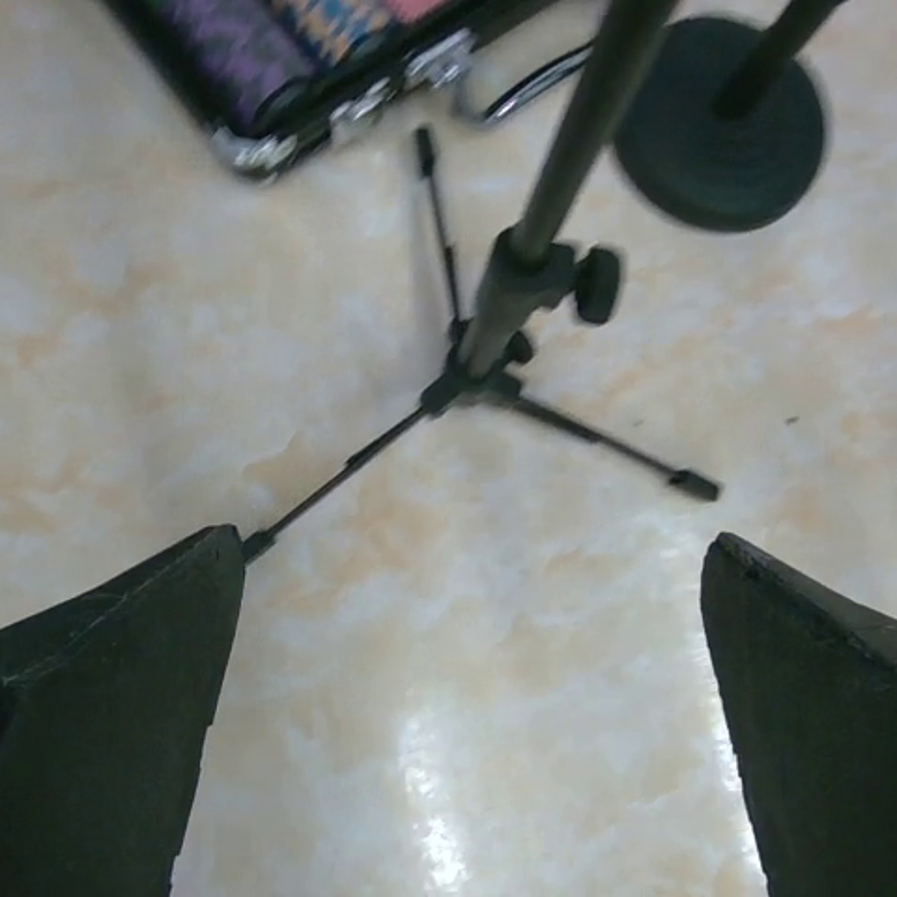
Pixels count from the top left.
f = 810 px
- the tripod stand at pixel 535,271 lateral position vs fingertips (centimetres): right by 1.8
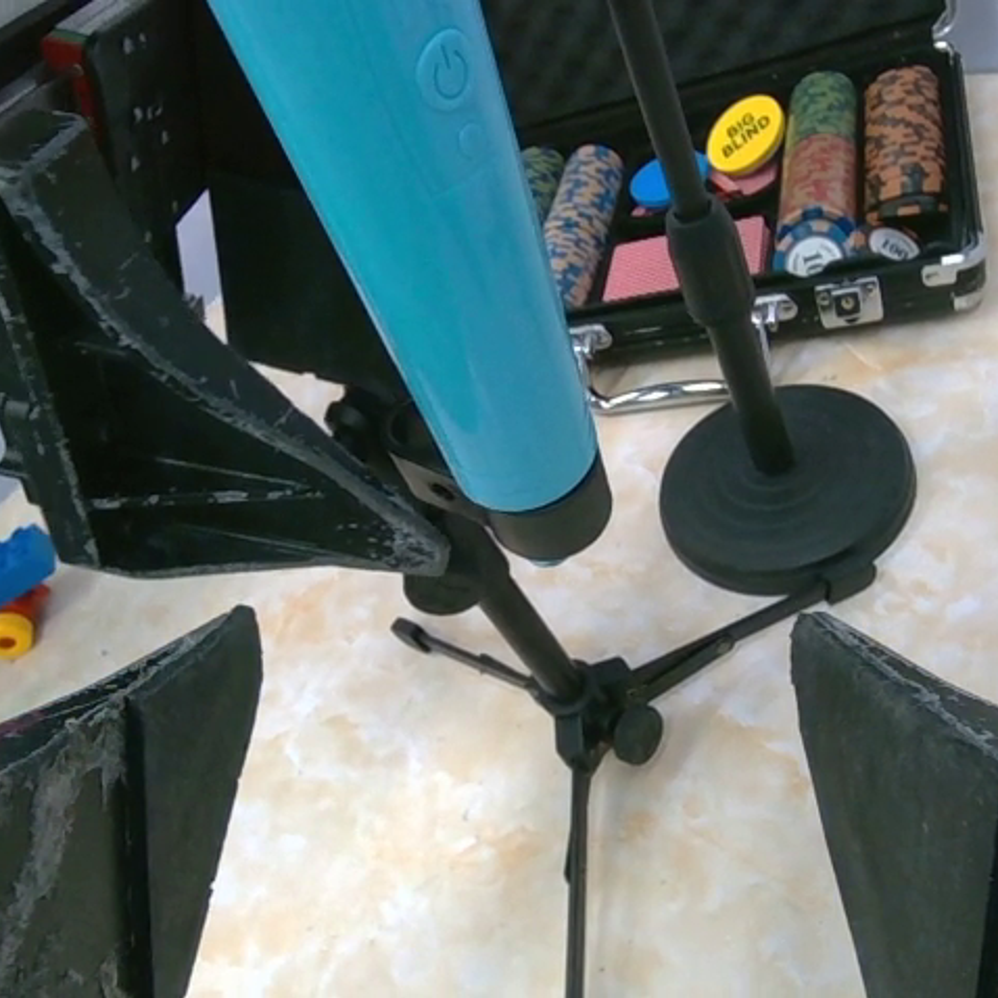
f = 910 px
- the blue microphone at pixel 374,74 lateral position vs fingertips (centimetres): left by 1.9
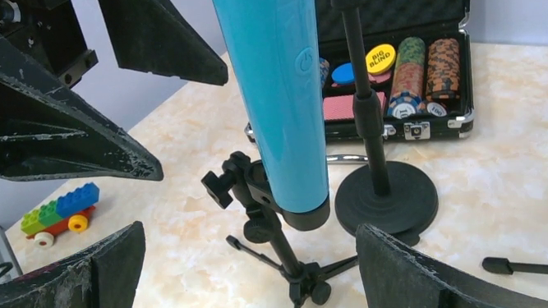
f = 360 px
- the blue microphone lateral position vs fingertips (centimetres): right by 0.6
